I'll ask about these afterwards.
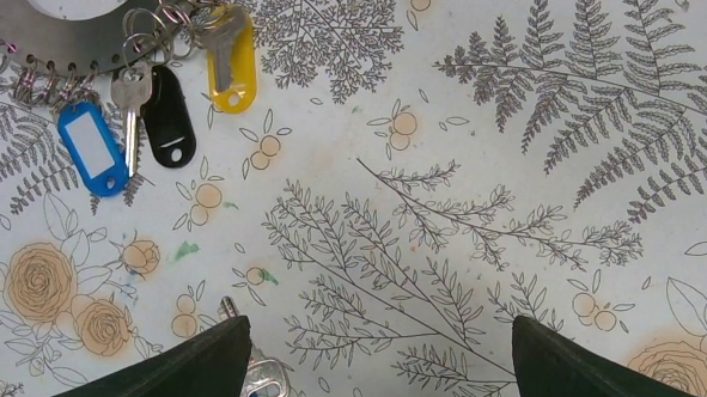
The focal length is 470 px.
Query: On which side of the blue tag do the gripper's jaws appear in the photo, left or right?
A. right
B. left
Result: A
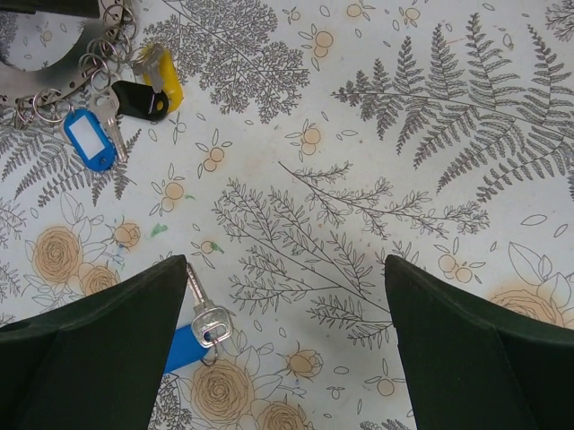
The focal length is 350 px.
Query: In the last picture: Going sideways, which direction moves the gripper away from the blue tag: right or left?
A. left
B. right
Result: B
